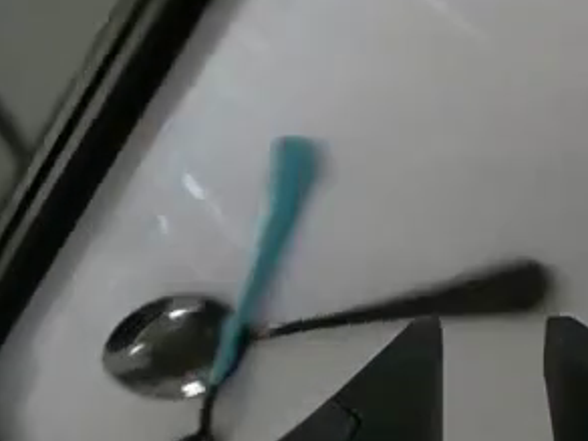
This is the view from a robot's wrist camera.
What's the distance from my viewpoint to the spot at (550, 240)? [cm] 18.6
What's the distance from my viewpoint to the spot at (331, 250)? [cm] 23.5
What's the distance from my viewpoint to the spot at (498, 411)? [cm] 19.3
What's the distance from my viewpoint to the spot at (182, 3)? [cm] 27.9
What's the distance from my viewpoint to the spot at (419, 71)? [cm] 21.8
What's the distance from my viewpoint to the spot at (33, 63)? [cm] 175.5
